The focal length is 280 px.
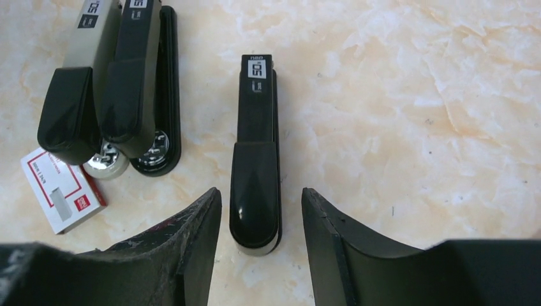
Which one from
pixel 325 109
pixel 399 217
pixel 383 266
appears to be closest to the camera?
pixel 383 266

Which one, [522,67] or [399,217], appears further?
[522,67]

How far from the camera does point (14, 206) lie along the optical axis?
222 millimetres

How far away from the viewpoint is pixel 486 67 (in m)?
0.24

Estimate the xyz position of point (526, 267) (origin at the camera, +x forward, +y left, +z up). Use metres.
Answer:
(0.033, -0.031, -0.013)

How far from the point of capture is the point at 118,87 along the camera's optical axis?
17.9 centimetres

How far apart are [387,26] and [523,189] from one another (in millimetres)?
177

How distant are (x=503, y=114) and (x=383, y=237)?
0.23m

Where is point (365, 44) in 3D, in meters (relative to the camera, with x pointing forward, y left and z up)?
(0.248, -0.085, 0.100)

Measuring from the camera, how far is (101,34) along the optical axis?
0.20 meters

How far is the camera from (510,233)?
8.29 inches

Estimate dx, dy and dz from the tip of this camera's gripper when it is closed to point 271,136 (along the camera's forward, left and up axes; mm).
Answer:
(32, -4, 33)

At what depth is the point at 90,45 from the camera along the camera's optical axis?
0.658ft

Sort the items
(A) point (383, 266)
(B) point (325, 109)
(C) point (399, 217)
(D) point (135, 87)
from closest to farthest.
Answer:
(A) point (383, 266)
(D) point (135, 87)
(C) point (399, 217)
(B) point (325, 109)

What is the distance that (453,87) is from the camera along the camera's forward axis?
0.780 feet

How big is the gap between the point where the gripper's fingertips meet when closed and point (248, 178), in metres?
0.02

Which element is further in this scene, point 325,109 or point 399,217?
point 325,109

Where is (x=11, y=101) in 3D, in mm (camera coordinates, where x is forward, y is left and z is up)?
(242, 230, 47)

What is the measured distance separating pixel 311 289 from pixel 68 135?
7.70 inches

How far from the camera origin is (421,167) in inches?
8.77

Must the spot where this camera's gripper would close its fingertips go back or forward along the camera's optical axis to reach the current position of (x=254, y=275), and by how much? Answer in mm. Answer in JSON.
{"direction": "forward", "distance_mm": 58}

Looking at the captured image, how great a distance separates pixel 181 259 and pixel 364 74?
0.723ft

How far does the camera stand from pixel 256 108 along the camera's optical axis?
188 mm

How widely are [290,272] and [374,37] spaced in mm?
216

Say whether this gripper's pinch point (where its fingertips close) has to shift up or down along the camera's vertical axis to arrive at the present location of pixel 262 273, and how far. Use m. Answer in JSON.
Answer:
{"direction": "down", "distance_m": 0.069}

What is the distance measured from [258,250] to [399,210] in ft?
0.40

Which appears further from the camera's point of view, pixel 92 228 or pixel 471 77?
pixel 471 77
